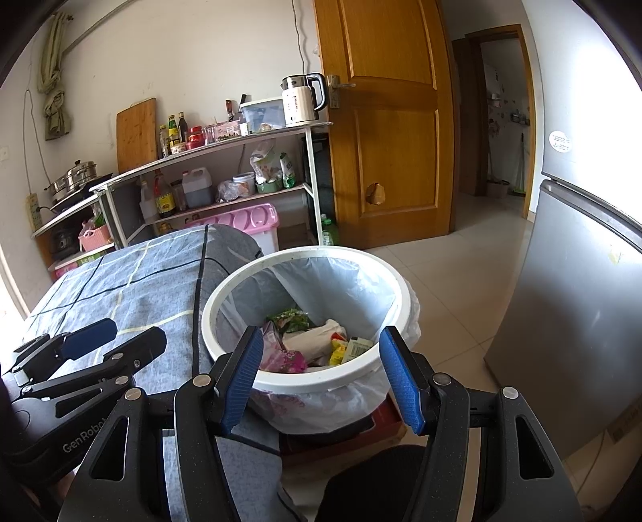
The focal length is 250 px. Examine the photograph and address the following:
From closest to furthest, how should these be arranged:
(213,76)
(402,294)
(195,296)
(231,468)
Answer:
(231,468)
(402,294)
(195,296)
(213,76)

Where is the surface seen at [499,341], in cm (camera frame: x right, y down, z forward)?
(53.8, 21.5, 56.9)

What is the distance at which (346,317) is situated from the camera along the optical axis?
379mm

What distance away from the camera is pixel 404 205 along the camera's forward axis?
1.348m

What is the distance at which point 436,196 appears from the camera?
1.353 meters

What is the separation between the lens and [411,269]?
122.5 centimetres

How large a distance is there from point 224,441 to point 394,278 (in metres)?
0.255

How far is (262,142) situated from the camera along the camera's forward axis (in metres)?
1.122

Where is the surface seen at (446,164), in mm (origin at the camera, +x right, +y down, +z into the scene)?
(767, -637, 1246)

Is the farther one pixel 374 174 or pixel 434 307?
pixel 374 174

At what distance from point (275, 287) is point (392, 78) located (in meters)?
1.251

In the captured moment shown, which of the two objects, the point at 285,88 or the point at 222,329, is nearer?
the point at 222,329

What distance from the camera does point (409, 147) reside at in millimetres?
1178

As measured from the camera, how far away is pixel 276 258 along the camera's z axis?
374mm

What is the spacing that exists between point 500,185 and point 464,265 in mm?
1973

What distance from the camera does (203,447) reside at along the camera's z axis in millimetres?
46

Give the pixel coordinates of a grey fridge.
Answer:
[582, 301]

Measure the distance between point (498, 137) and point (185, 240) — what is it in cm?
337.4
